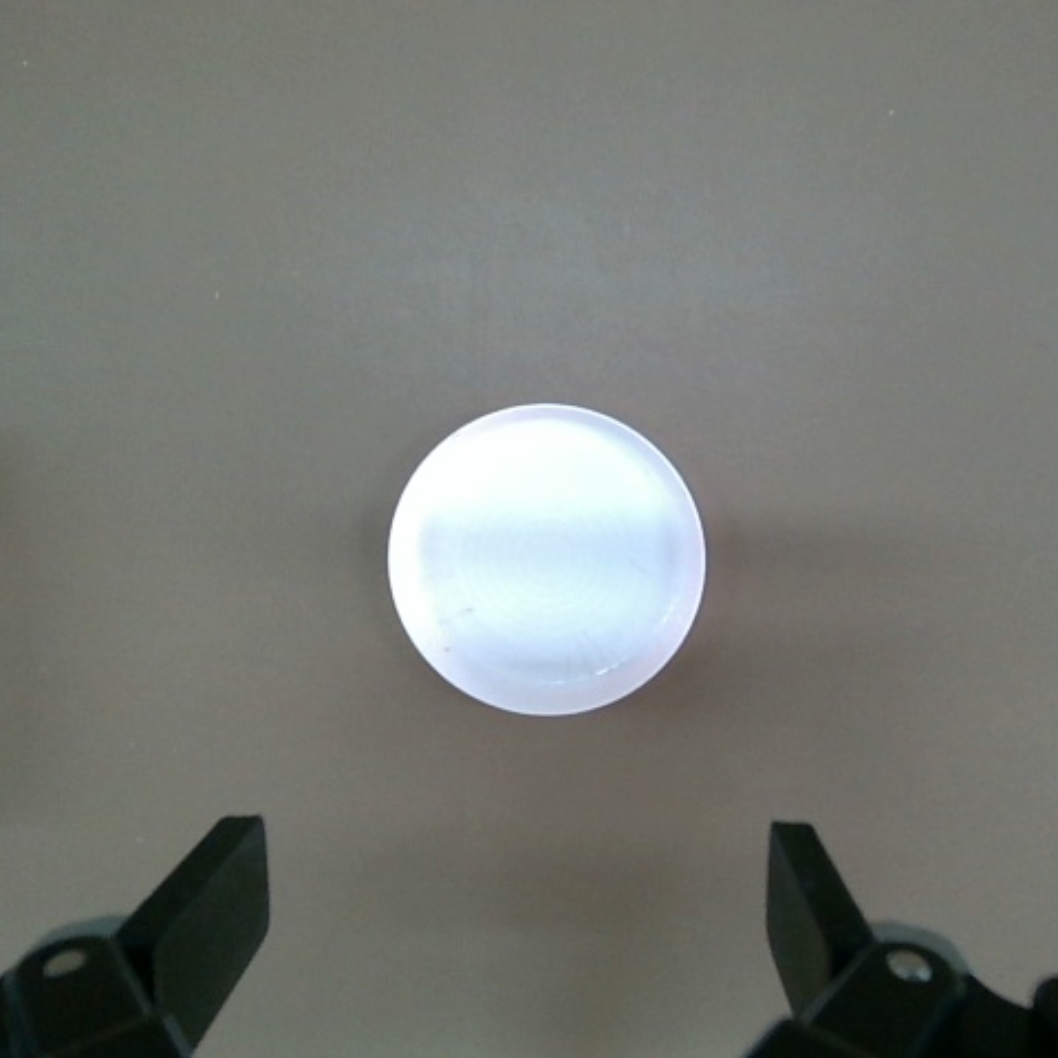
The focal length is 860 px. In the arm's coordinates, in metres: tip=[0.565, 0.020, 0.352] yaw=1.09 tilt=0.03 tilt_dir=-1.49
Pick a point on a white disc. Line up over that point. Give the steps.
White disc: pixel (545, 556)
Where the gripper would land: (572, 556)
Offset right in the image ≈ -0.017 m
Offset up in the image ≈ 0.000 m
Image right, in the arm's axes = (cos(yaw), sin(yaw)) = (cos(1.09), sin(1.09)) = (0.462, 0.887)
Image up, in the arm's axes = (-sin(yaw), cos(yaw)) = (-0.887, 0.462)
Move = offset right × image right + offset up × image up = -0.017 × (0.462, 0.887) + 0.000 × (-0.887, 0.462) = (-0.008, -0.015) m
New position = tip + move = (0.565, 0.020) + (-0.008, -0.015) = (0.557, 0.005) m
Distance to move = √((-0.008)² + (-0.015)²) = 0.017 m
Lined up already (within 0.02 m)? 0.017 < 0.02, so yes
